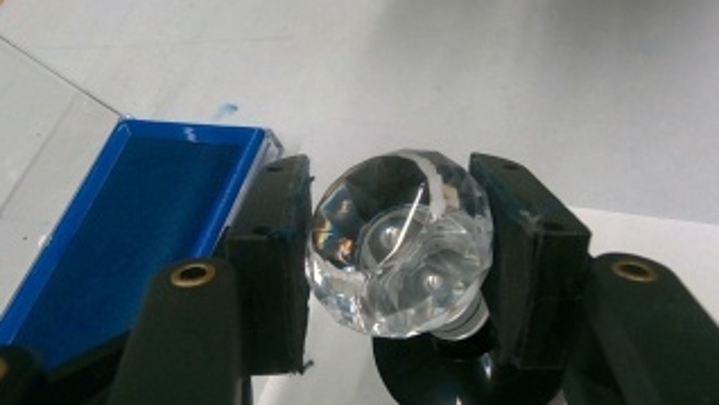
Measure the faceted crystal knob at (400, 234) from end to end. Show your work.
Actual size ≈ 2.9 cm
Edges: (397, 336), (403, 151)
Size in the image = √((403 - 397)² + (336 - 151)²) = 185 px
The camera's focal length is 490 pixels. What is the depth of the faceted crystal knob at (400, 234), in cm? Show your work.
Distance from the camera = focal length × actual size / size in the image = 490 × 2.9 / 185 = 7.7 cm
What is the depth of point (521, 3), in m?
0.21
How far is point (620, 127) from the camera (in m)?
0.17
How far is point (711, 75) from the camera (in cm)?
16.7
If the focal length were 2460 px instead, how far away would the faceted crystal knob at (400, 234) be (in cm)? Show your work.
Distance from the camera = focal length × actual size / size in the image = 2460 × 2.9 / 185 = 38.6 cm
